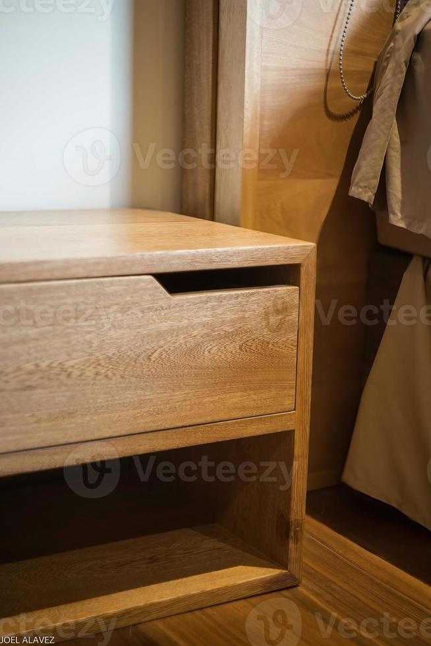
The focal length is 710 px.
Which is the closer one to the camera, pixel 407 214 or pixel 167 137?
pixel 407 214

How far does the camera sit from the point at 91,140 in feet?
3.90

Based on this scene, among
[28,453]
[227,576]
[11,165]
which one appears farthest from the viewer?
[11,165]

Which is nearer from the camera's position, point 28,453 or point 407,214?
point 28,453

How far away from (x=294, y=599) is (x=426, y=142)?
26.3 inches

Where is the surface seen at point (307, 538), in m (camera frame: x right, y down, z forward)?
(0.14, 0.34, 1.12)

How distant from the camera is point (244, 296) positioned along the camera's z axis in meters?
0.85

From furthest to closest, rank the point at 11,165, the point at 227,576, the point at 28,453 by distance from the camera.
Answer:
the point at 11,165
the point at 227,576
the point at 28,453

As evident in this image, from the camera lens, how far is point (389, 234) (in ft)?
3.82

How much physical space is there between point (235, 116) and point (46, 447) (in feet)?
1.93

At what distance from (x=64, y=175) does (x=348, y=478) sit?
0.70 m

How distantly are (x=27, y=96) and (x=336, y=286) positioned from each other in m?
0.59

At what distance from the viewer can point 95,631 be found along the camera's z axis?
2.90 feet

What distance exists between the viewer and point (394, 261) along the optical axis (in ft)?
3.92

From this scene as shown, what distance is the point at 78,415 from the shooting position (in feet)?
2.61

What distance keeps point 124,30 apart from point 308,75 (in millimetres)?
320

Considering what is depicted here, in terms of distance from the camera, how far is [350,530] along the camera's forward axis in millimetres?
1139

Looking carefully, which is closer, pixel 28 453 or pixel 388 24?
pixel 28 453

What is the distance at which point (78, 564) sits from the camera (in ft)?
3.29

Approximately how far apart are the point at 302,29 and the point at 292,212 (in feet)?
0.91

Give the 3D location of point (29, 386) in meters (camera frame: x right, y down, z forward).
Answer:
(-0.20, 0.07, 0.77)

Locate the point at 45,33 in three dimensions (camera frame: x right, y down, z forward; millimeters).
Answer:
(-270, -458, 1126)

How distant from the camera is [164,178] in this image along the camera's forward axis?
4.12 feet
